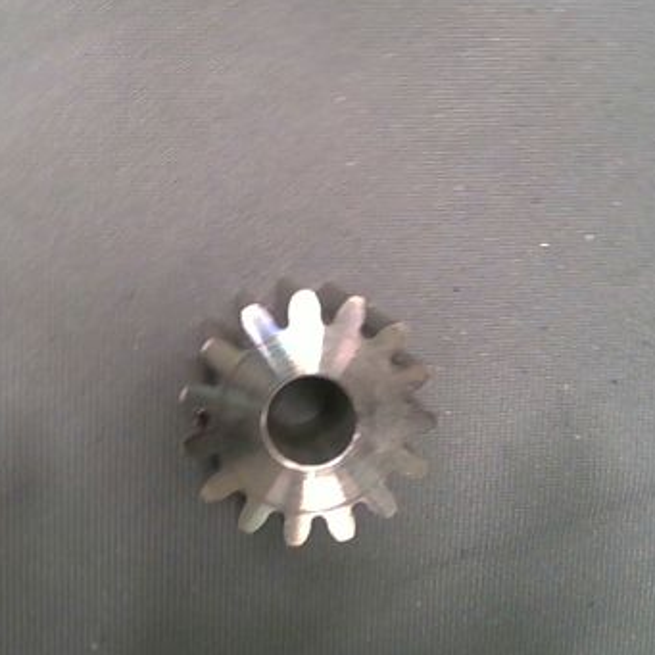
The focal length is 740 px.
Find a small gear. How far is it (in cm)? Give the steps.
Position in the image: (310, 413)
Edge pixels: (294, 293), (321, 518)
Size in the image = √((321 − 294)² + (518 − 293)²) = 227 px
Physical size ≈ 3.6 cm
Distance from the camera = focal length × physical size ÷ size in the image = 740 × 3.6 ÷ 227 = 11.7 cm
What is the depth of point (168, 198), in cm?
13.0
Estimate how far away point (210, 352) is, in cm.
11.4
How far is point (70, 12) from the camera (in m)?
0.125
